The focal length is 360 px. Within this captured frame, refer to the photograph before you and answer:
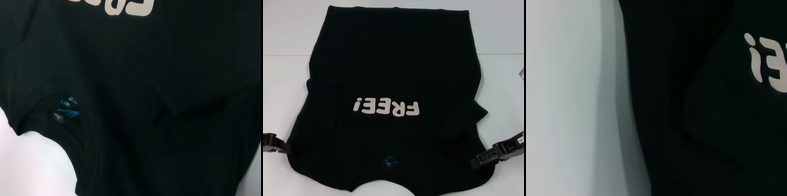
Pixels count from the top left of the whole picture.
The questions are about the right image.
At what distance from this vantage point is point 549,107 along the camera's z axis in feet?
0.648

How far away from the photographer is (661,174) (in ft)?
0.726

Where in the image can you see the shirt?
[728,154]

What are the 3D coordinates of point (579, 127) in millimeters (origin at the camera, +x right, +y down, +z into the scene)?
(-44, 17, 205)

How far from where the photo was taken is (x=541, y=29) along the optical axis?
0.686ft

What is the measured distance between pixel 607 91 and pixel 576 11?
0.055 m

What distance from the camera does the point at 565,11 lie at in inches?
8.76

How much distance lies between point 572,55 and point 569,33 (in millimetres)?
14

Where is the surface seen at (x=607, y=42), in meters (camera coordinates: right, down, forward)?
(-0.032, -0.036, 0.235)

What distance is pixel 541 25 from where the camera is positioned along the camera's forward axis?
0.210 m

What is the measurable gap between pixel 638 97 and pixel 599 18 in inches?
2.31

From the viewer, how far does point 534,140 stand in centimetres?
18.7

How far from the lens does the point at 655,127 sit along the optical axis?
8.89 inches

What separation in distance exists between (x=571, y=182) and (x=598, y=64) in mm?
75

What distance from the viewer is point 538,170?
184 mm
